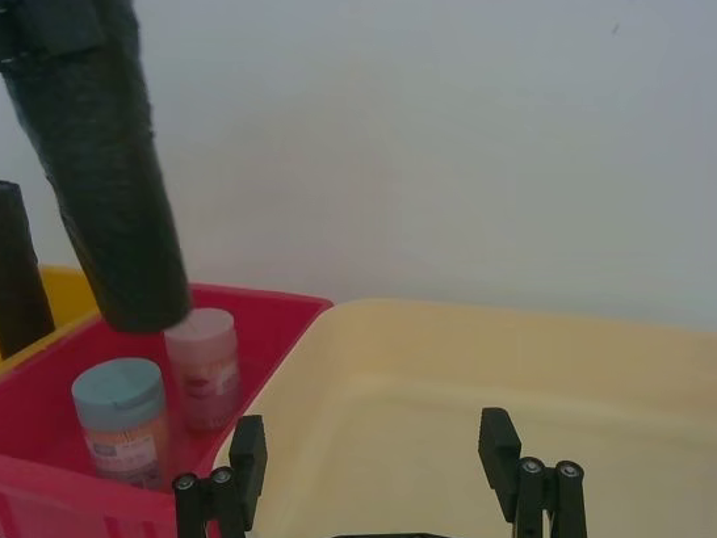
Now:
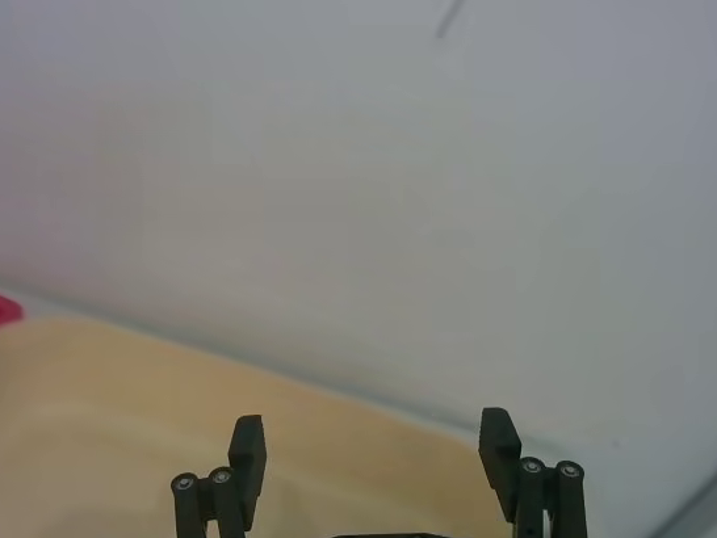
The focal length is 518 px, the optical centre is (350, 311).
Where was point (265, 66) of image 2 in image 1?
[511, 94]
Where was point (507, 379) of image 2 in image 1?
out of view
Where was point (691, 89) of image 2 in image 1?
out of view
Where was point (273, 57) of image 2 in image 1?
[517, 85]
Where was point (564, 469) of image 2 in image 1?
on the gripper
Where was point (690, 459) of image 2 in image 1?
out of view
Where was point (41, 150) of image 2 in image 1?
[335, 214]
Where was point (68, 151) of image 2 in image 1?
[357, 208]
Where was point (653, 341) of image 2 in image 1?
out of view
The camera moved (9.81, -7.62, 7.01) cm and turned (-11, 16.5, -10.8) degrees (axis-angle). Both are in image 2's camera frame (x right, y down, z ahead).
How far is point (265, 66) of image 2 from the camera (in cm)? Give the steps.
In image 1: (511, 94)
Lens distortion: small
Corrected for the turn = (511, 94) rotated by (11, -16.5, 10.8) degrees = (413, 6)
Disparity in x = 413 - 265 = 148 px
Pixels from centre = 413 - 350 = 63 px
Depth = (focal length × move right - pixels from centre × move ahead) / disparity = (518 × 9.81 - 63 × 7.01) / 148 = (5081.58 - 441.63) / 148 = 4639.95 / 148 = 31.4 cm
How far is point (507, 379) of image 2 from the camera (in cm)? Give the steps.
In image 1: out of view, so can't triangulate
Depth ≈ 37.8 cm
